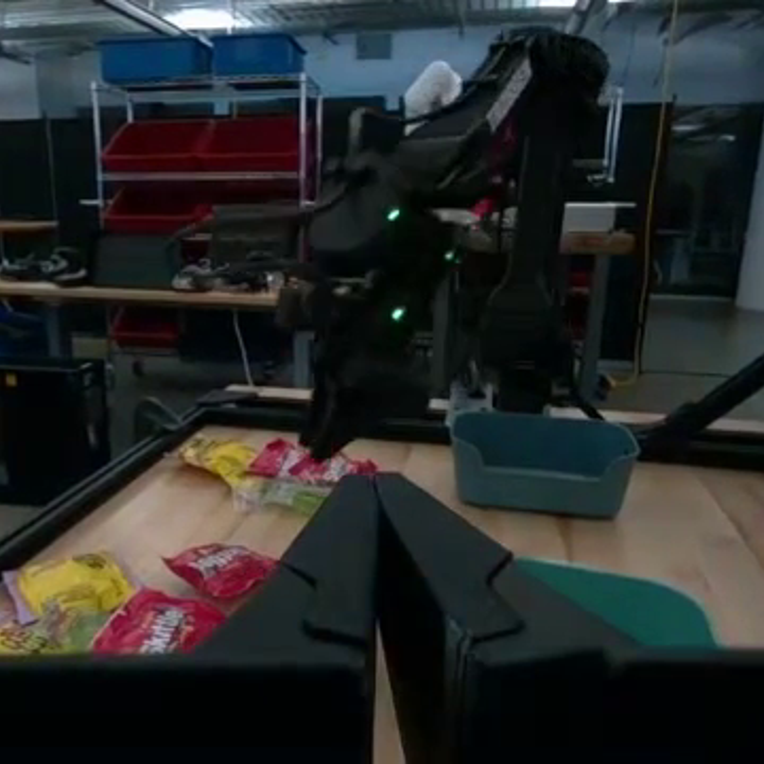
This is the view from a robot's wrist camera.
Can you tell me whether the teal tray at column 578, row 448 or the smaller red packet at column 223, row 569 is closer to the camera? The smaller red packet
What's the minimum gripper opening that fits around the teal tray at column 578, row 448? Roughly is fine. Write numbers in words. One hundred forty millimetres
